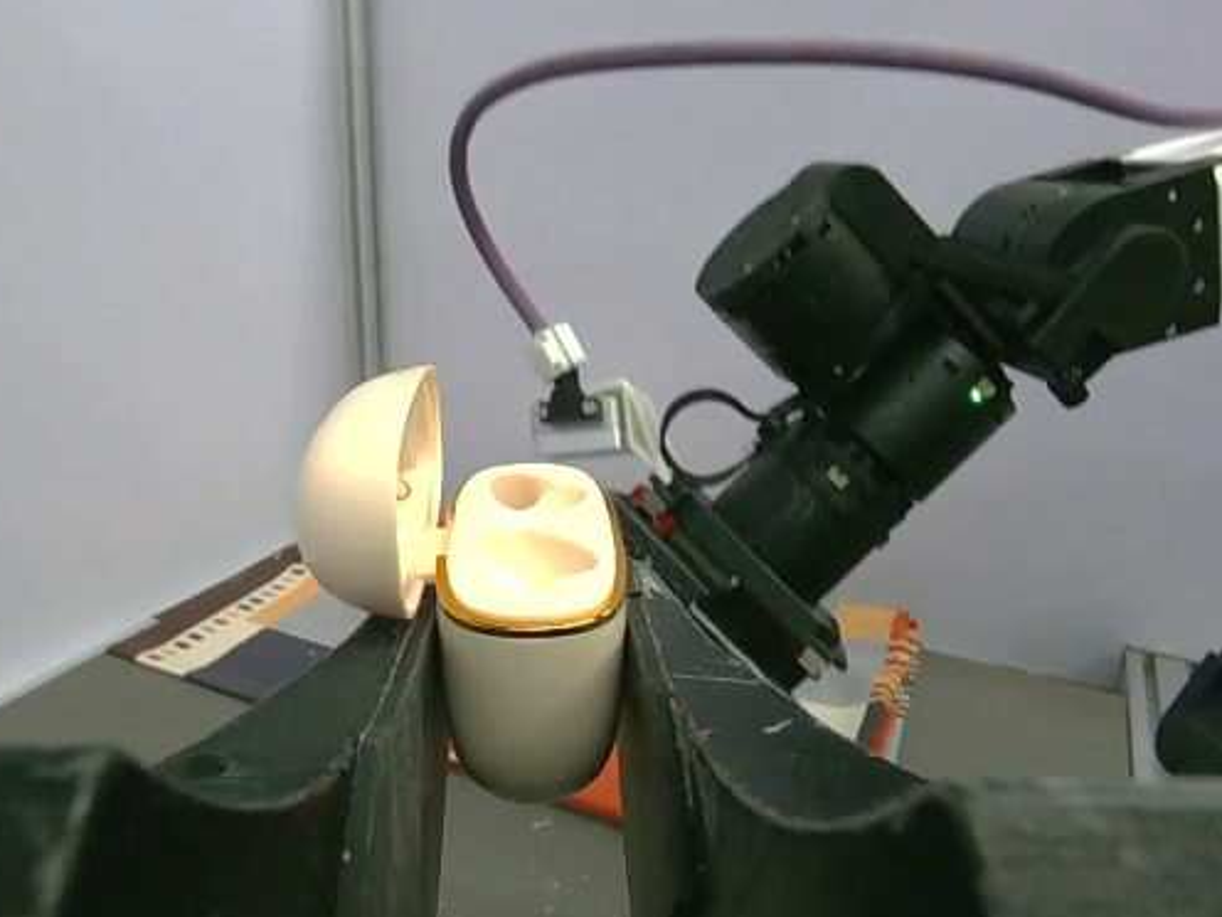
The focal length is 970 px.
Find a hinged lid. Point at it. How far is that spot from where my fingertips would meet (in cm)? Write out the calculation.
Where the fingertips would meet: pixel (533, 586), depth ≈ 14.9 cm
Hinged lid: pixel (370, 491), depth ≈ 10.5 cm
Forward = object depth − fingertip depth = 10.5 − 14.9 = -4.4 cm
Right of the fingertips ≈ -1.8 cm
Down from the fingertips ≈ -1.6 cm
Straight-line distance = √(forward² + right² + down²) = √((-4.4)² + (-1.8)² + (-1.6)²) = 5.0 cm
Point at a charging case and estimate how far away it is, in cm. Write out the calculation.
Location: (528, 565)
Edge pixels: (350, 395), (615, 735)
Span in pixels = √((615 − 350)² + (735 − 395)²) = 431 px
Real span ≈ 5.1 cm
Depth = focal length × real span ÷ span in pixels = 970 × 5.1 ÷ 431 = 11.5 cm
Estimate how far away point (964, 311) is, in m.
0.327
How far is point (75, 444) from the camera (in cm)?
73.3
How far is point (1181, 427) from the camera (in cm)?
70.0
